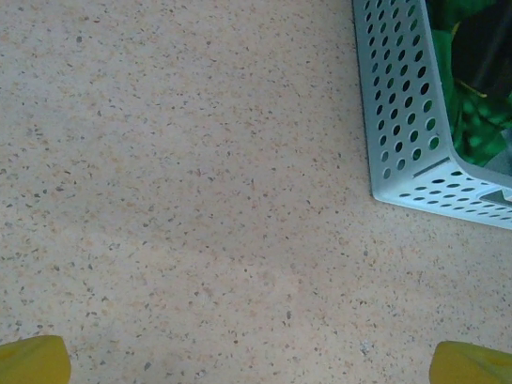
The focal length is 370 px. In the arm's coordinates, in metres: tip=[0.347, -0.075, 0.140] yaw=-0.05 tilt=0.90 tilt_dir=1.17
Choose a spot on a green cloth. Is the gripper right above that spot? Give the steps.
Green cloth: at (478, 119)
Where the gripper would land: (156, 359)
Error right in the image ≈ 0.225 m
Error up in the image ≈ 0.180 m
Image right, in the arm's axes = (cos(yaw), sin(yaw)) = (cos(-0.05), sin(-0.05)) = (0.999, -0.050)
Image up, in the arm's axes = (-sin(yaw), cos(yaw)) = (0.050, 0.999)
Move = error right × image right + error up × image up = 0.225 × (0.999, -0.050) + 0.180 × (0.050, 0.999) = (0.234, 0.169) m
New position = tip + move = (0.347, -0.075) + (0.234, 0.169) = (0.581, 0.094) m
Length of the move = √(0.234² + 0.169²) = 0.289 m
Lined up (within 0.02 m)? 0.289 ≥ 0.02, so no
